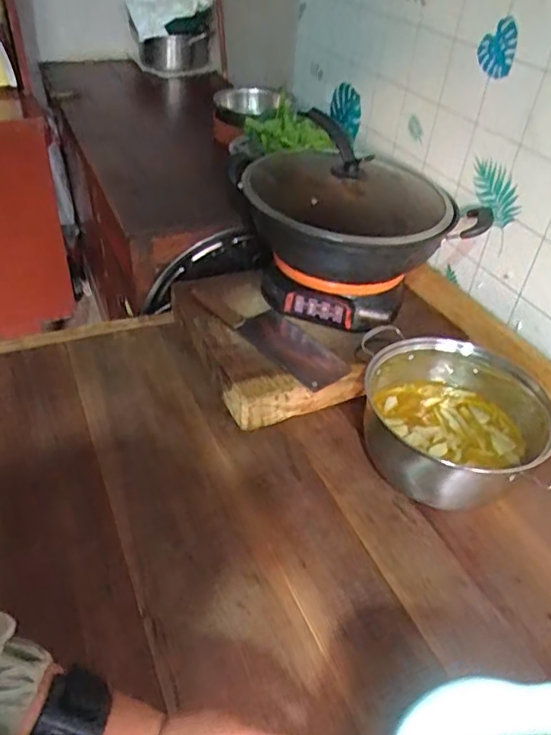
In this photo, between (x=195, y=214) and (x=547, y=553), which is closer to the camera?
(x=547, y=553)

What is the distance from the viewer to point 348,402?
929 mm

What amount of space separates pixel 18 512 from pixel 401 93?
99.7 cm

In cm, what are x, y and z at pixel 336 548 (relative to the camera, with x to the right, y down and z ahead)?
(7.7, 22.9, 72.1)

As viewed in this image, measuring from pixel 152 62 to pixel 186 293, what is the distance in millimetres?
1586

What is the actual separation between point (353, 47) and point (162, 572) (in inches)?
45.95

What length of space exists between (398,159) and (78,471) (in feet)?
2.800

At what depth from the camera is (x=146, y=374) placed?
0.933m

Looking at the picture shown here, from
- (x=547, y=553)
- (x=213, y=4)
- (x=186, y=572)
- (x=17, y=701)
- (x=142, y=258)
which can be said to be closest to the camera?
(x=17, y=701)

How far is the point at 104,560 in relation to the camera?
0.683 meters

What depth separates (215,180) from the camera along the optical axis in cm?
108.1

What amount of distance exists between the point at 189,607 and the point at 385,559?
9.83 inches

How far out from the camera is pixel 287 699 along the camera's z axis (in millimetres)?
574

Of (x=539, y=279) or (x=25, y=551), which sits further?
(x=539, y=279)

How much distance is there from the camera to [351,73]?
1327 mm

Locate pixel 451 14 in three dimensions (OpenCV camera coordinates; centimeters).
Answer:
(29.2, -58.6, 94.6)

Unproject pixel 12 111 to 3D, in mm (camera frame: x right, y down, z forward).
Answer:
(-751, -730, 1628)

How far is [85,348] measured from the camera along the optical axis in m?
0.957

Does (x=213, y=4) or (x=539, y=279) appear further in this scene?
(x=213, y=4)

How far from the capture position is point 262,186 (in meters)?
1.005

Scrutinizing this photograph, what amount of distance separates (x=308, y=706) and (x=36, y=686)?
1.137ft

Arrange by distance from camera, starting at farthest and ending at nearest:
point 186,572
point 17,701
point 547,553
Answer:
point 547,553 → point 186,572 → point 17,701

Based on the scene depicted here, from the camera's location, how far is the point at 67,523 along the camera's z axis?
0.714 metres
